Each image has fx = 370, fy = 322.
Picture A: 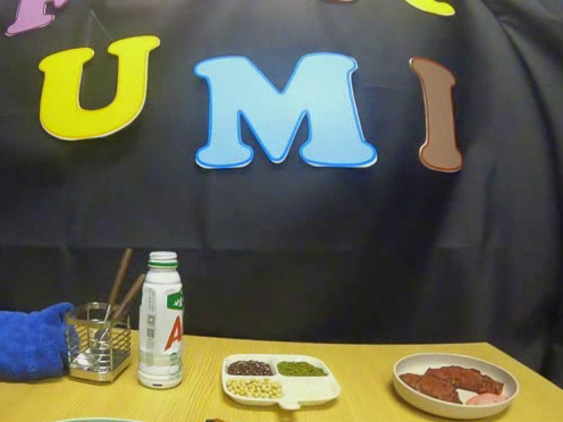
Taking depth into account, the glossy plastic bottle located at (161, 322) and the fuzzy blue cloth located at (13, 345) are 21.2 centimetres apart.
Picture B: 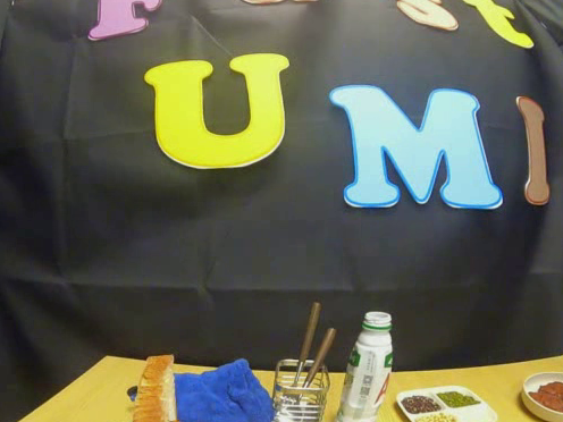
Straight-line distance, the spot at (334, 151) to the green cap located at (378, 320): 40.3 centimetres.
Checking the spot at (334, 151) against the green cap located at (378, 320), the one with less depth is the green cap located at (378, 320).
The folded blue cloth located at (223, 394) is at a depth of 44.2 centimetres.
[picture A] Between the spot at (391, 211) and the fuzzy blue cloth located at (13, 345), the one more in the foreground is the fuzzy blue cloth located at (13, 345).
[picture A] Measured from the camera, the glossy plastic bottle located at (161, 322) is 42.1 centimetres away.
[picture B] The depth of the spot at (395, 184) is 72.1 centimetres.
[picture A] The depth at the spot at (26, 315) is 44.0 centimetres.
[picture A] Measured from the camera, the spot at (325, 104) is 72.5 centimetres away.
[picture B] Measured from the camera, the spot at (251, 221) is 71.8 centimetres away.
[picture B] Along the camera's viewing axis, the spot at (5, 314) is 68.4 centimetres out.
